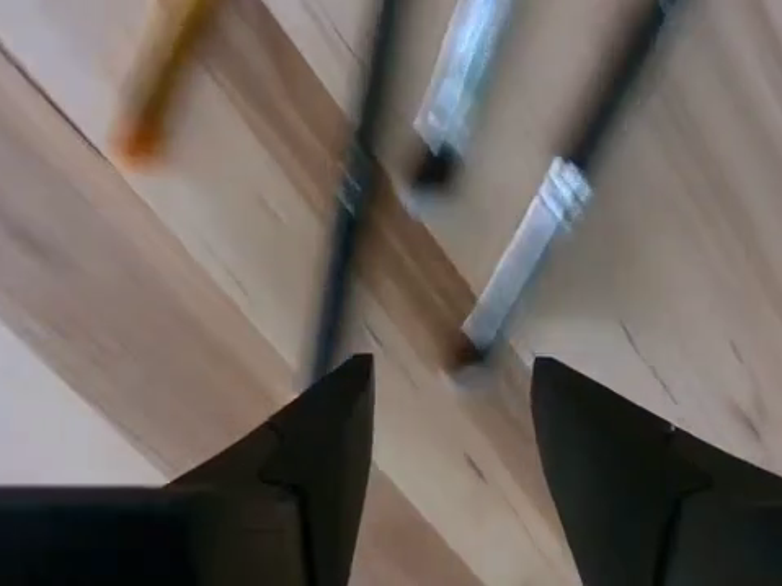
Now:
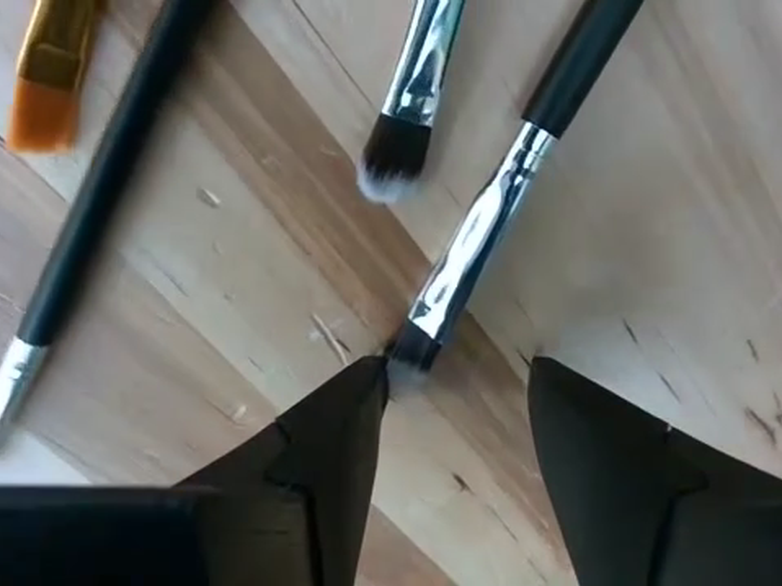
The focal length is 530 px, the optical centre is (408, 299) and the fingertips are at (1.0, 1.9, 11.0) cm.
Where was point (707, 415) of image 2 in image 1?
[697, 410]
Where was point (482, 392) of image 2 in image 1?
[501, 392]
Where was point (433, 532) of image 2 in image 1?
[456, 524]
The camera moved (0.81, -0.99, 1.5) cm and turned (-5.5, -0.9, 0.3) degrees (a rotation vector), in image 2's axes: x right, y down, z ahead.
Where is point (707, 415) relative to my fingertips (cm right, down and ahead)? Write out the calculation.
Same point in image 1: (697, 410)
Lens distortion: small
Corrected for the turn = (697, 410) rotated by (5.5, 0.9, -0.3) degrees = (704, 357)
Parallax in y = 357 - 415 = -58 px
Pixels from centre = 357 - 299 = 58 px
Depth = (focal length * move down - pixels from centre * move ahead) / parallax = (530 * (-0.99) - 58 * 1.5) / (-58) = (-524.7 - 87) / (-58) = -611.7 / (-58) = 10.5 cm
Right of the camera = (x - centre x) * depth / focal length = (707 - 408) * 10.5 / 530 = 5.9 cm
Down from the camera = (y - centre y) * depth / focal length = (415 - 299) * 10.5 / 530 = 2.3 cm
Offset = (right, down, depth) - fingertips = (5.9, 2.3, 10.5) - (1.0, 1.9, 11.0) = (4.9, 0.4, -0.5) cm
Between the fingers? no
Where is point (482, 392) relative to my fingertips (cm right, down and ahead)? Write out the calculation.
Same point in image 1: (501, 392)
Lens distortion: small
Corrected for the turn = (501, 392) rotated by (5.5, 0.9, -0.3) degrees = (509, 340)
Parallax in y = 340 - 392 = -52 px
Pixels from centre = 340 - 299 = 41 px
Depth = (focal length * move down - pixels from centre * move ahead) / parallax = (530 * (-0.99) - 41 * 1.5) / (-52) = (-524.7 - 61.5) / (-52) = -586.2 / (-52) = 11.3 cm
Right of the camera = (x - centre x) * depth / focal length = (482 - 408) * 11.3 / 530 = 1.6 cm
Down from the camera = (y - centre y) * depth / focal length = (392 - 299) * 11.3 / 530 = 2.0 cm
Offset = (right, down, depth) - fingertips = (1.6, 2.0, 11.3) - (1.0, 1.9, 11.0) = (0.6, 0.1, 0.3) cm
Between the fingers? yes
